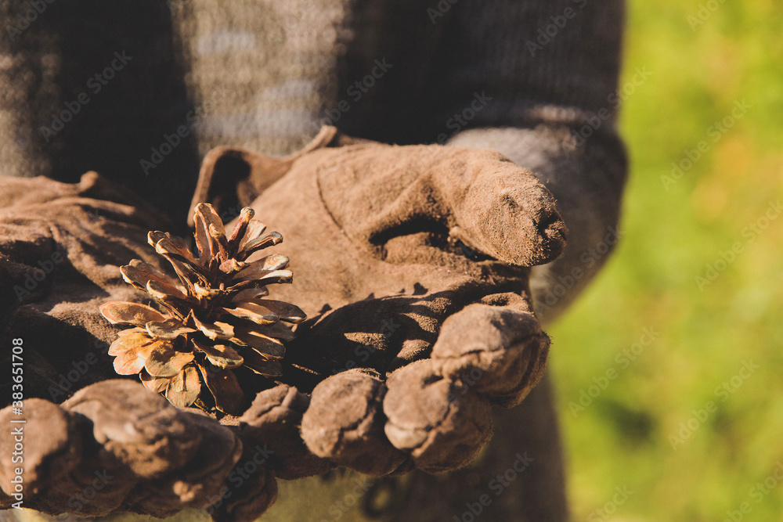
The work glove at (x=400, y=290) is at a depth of 15.1in.
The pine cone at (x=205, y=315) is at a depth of 14.2in.
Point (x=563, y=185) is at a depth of 19.0in.
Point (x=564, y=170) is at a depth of 19.3in.
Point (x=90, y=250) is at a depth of 16.1in.
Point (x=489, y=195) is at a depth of 14.1in.
